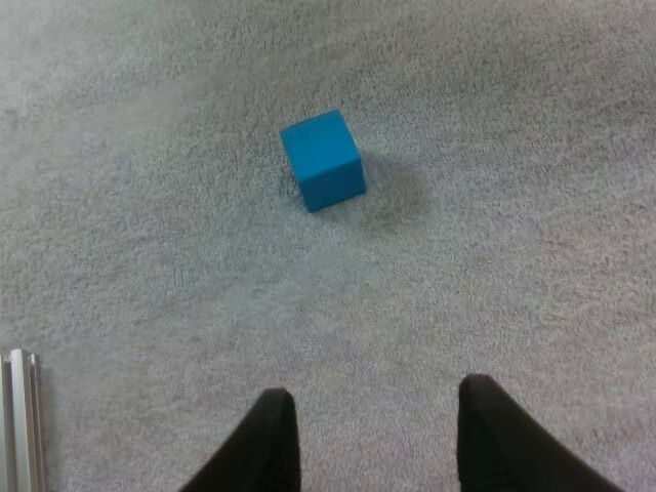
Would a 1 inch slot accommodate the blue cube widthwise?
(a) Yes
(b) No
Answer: (b) No
